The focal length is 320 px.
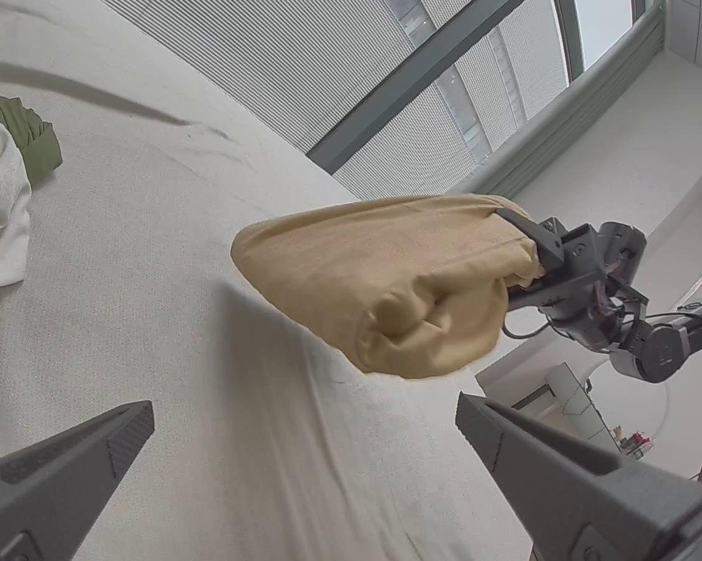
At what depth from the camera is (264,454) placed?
0.250 metres

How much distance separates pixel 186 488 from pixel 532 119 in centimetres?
212.1

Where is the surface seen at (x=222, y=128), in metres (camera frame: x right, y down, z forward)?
(-0.281, -0.338, 0.631)

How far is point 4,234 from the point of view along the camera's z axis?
0.436 feet

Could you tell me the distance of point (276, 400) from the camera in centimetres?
30.1

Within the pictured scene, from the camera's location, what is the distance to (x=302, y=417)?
31.5 cm

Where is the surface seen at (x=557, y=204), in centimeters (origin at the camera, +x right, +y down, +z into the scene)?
(128.9, -43.5, 182.2)

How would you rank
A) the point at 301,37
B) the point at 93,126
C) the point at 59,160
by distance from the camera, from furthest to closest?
the point at 301,37
the point at 93,126
the point at 59,160

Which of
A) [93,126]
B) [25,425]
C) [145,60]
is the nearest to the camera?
[25,425]

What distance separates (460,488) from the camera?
487 millimetres

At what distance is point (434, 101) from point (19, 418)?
1627 millimetres

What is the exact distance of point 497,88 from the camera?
1.424 meters

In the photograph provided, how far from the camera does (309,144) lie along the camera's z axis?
4.479 feet

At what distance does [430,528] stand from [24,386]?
1.467ft

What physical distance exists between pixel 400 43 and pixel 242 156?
3.416 ft

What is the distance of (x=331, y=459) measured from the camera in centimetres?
31.1

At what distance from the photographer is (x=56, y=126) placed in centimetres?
22.5

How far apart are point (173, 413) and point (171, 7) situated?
114.3 centimetres

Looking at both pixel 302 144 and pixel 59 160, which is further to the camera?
pixel 302 144

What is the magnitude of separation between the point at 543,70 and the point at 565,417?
211.6cm

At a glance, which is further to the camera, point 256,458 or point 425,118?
point 425,118

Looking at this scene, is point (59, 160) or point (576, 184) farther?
point (576, 184)

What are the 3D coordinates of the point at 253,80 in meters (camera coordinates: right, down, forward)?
(-0.344, -0.740, 1.020)
